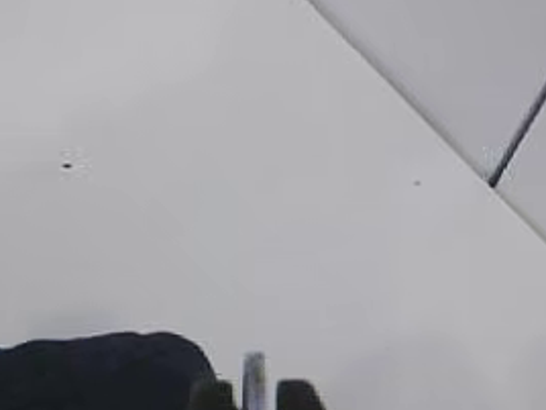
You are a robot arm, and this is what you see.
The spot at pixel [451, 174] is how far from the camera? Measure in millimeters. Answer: 453 millimeters.
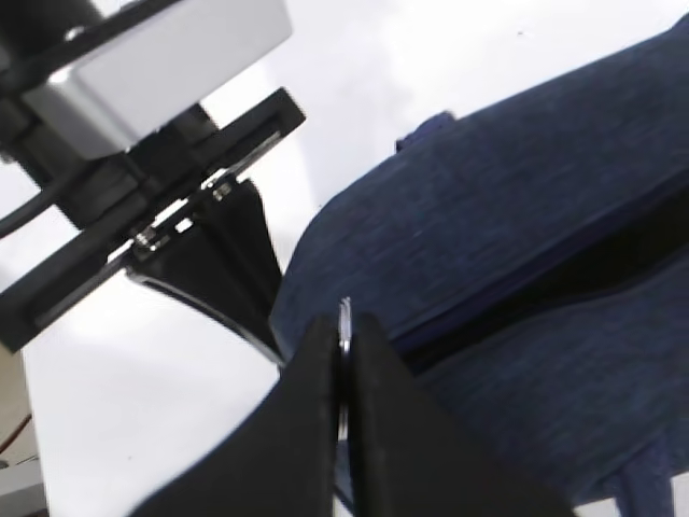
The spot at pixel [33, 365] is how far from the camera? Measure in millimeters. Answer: 332 millimeters.
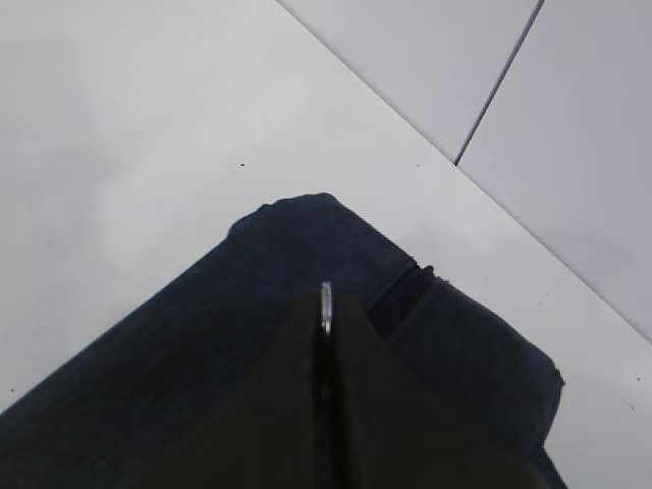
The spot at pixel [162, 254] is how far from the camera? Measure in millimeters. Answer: 361 millimeters.
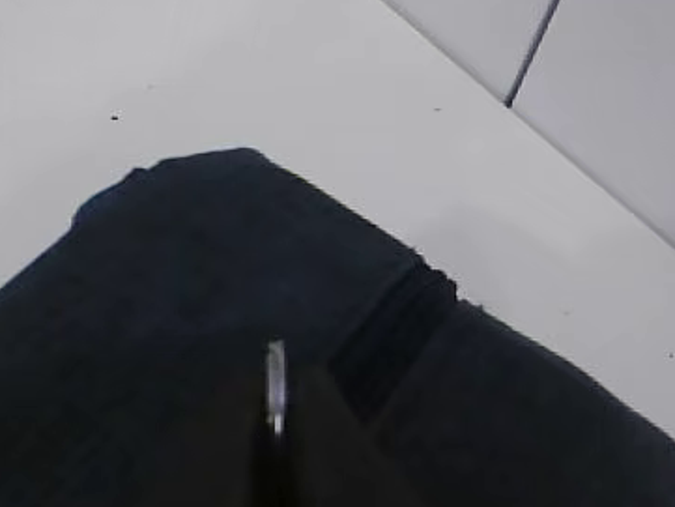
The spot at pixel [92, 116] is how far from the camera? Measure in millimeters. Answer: 411 millimeters.
